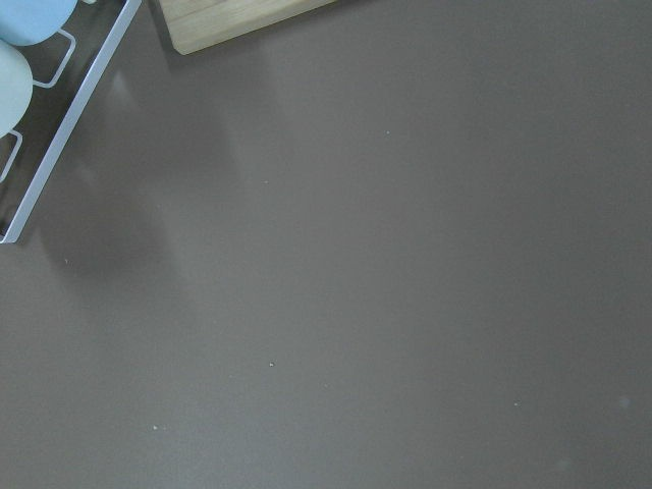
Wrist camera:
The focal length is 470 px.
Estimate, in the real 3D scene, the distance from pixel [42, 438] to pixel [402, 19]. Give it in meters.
0.440 m

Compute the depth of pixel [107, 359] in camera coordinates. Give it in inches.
15.1 in

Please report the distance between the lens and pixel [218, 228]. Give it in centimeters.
37.0 cm

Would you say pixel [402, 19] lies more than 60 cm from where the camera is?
nope

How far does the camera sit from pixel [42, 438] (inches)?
15.4 in

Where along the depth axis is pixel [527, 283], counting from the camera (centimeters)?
35.1 cm

